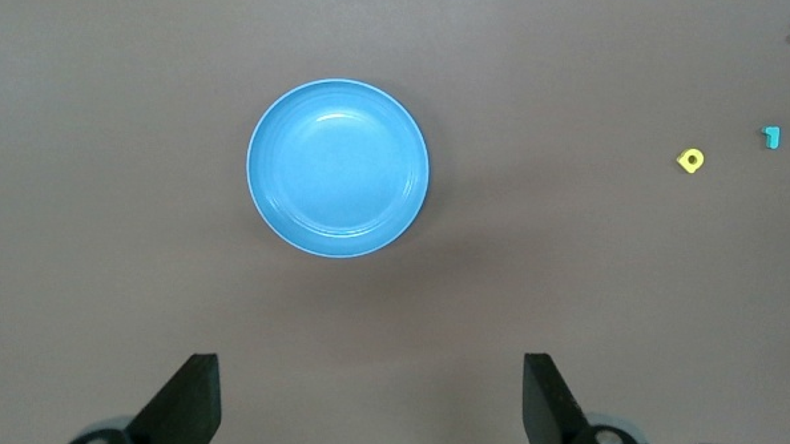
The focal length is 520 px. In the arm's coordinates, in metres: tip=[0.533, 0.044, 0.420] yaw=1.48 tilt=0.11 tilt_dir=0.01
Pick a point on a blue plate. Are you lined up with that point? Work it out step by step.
Blue plate: pixel (338, 156)
Where the gripper would land: (392, 149)
Gap right in the picture ≈ -0.061 m
Gap up in the picture ≈ -0.007 m
Picture right, in the arm's axes = (cos(yaw), sin(yaw)) = (cos(1.48), sin(1.48)) = (0.091, 0.996)
Picture up, in the arm's axes = (-sin(yaw), cos(yaw)) = (-0.996, 0.091)
Move = gap right × picture right + gap up × picture up = -0.061 × (0.091, 0.996) + (-0.007) × (-0.996, 0.091) = (0.001, -0.061) m
Goal = tip + move = (0.533, 0.044) + (0.001, -0.061) = (0.534, -0.017) m
Length of the move = √(0.001² + (-0.061)²) = 0.061 m
Lined up (within 0.02 m)? 0.061 ≥ 0.02, so no
